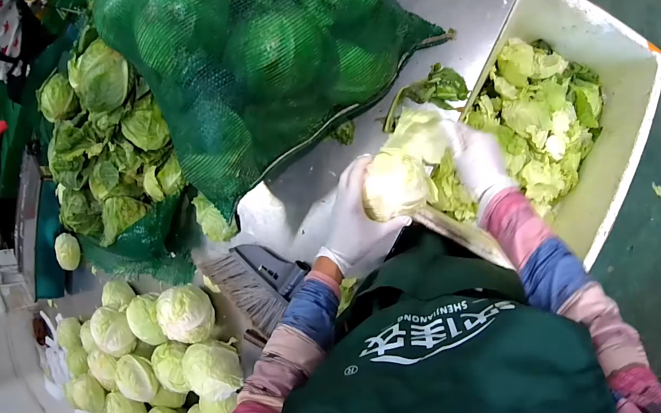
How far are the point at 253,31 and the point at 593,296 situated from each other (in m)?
0.491

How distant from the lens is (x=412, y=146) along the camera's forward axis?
0.529 metres

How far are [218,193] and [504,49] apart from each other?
81.3 cm

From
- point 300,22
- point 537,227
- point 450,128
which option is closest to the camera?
point 537,227

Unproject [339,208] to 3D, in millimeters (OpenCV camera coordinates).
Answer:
(12, 3, 466)

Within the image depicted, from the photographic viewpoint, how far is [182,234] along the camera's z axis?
0.717 meters

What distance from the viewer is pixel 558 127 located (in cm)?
75.6

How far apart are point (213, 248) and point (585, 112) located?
0.996 meters

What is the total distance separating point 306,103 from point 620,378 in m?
0.504

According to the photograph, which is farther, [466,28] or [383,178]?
[466,28]

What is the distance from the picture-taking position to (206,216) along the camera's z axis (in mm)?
682

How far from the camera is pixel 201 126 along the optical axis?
1.365 ft

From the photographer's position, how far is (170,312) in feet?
1.898

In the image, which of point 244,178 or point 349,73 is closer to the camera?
point 349,73

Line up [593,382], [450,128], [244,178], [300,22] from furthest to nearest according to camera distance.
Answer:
[244,178], [450,128], [300,22], [593,382]

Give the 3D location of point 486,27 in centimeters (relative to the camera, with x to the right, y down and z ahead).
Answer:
(27.5, -32.6, 49.9)

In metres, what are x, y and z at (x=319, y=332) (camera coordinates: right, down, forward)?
(-0.019, 0.158, 0.400)

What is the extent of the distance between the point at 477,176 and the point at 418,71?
0.798 feet

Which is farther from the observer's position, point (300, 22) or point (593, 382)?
point (300, 22)

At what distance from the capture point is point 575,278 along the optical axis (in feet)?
0.939

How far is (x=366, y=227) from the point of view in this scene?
17.83 inches

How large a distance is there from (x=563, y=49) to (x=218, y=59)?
3.039ft

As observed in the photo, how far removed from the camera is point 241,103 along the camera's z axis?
16.45 inches
